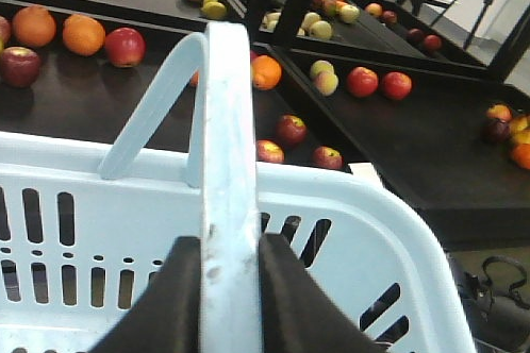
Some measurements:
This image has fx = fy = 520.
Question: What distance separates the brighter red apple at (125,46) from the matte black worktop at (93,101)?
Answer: 19.1 cm

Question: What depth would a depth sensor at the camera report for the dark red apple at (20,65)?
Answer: 101.5 cm

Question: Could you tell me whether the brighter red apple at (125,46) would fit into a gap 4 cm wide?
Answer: no

